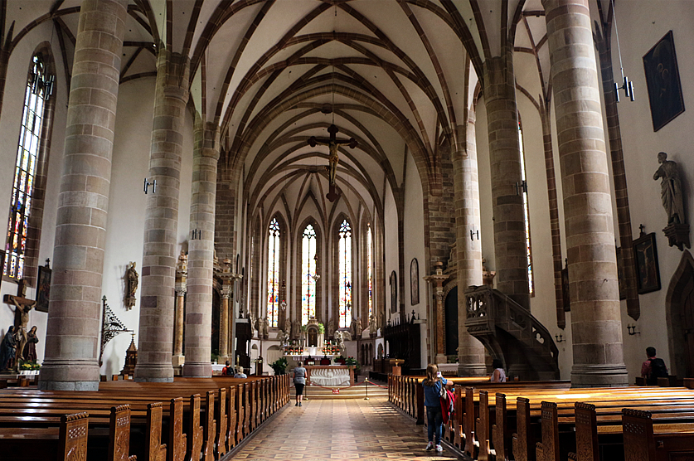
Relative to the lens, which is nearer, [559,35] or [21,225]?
[559,35]

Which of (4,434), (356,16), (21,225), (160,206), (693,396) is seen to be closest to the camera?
(4,434)

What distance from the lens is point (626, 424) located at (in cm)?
313

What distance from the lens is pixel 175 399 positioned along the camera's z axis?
4989mm

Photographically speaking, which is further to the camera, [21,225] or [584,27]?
[21,225]

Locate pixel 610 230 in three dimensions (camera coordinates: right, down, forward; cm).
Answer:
(383, 1, 828)

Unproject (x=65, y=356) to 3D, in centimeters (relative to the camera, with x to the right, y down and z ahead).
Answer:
(-400, 179, 816)

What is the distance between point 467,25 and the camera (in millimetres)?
14892

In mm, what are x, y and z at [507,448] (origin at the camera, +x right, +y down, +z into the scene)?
(1521, 2069, 5415)

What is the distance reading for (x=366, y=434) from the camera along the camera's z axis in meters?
9.54

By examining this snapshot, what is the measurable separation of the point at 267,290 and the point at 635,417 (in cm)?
3446

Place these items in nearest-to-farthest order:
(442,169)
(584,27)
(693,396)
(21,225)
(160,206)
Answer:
(693,396), (584,27), (160,206), (21,225), (442,169)

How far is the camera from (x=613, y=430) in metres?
3.80

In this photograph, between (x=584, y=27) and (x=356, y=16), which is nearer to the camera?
(x=584, y=27)

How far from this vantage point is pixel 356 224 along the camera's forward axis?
124ft

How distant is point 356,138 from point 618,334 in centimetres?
2126

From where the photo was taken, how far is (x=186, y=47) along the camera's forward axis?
1401 cm

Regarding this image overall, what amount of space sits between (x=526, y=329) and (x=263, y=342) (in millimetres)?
24222

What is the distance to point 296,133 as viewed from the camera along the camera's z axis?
93.8 feet

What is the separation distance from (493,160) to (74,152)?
879cm

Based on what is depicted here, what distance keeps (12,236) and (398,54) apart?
12.9m

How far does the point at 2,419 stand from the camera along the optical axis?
13.1 ft

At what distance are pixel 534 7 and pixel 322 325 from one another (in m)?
21.7
